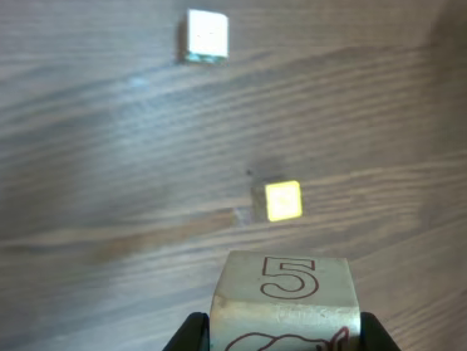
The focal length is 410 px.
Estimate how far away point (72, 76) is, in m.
0.300
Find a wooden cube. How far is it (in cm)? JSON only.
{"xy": [285, 306], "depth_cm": 8.3}
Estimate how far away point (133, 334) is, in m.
0.338
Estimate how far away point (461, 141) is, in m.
0.457
